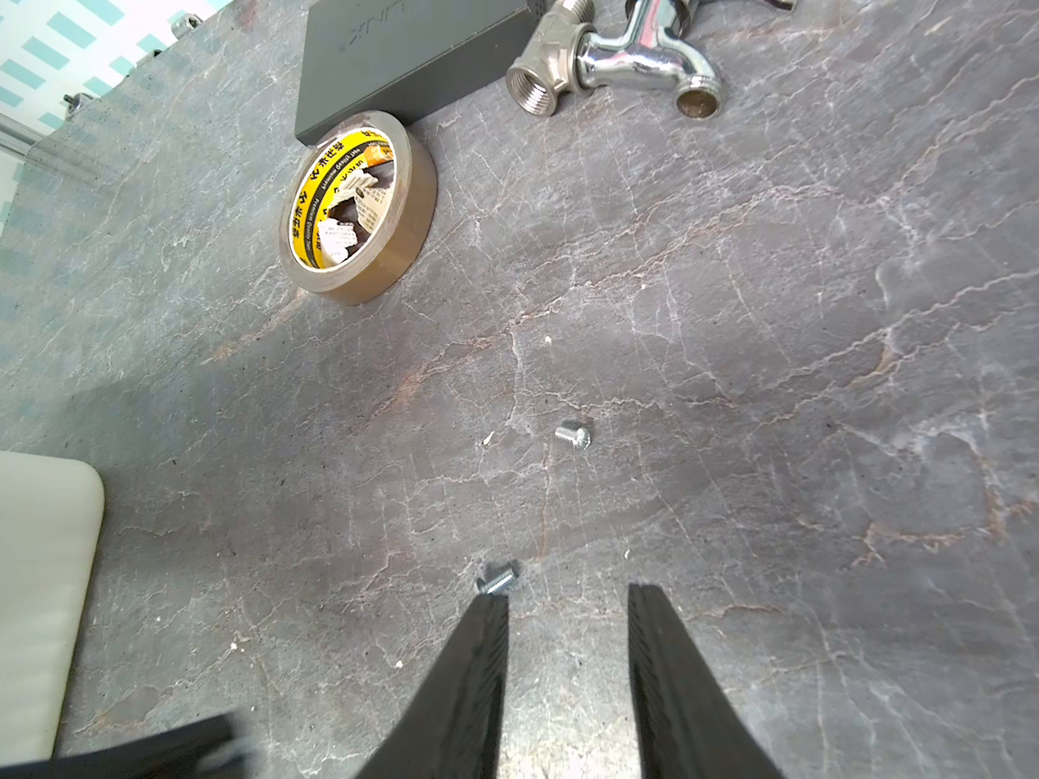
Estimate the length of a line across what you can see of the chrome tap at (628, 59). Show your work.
True size ~ 8.5 cm
Edge pixels: (517, 59), (706, 59)
Size in pixels = 706 - 517 = 189 px
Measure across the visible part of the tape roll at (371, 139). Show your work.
True size ~ 9.6 cm
Edge pixels: (321, 294), (398, 121)
Size in pixels = sqrt((398 - 321)**2 + (294 - 121)**2) = 189 px
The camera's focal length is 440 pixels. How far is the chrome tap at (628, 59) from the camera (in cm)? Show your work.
Distance = focal length * true size / size in pixels = 440 * 8.5 / 189 = 19.8 cm
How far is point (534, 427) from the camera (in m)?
0.184
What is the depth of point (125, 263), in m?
0.383
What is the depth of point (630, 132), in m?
0.199
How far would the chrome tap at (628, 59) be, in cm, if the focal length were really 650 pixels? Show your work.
Distance = focal length * true size / size in pixels = 650 * 8.5 / 189 = 29.2 cm
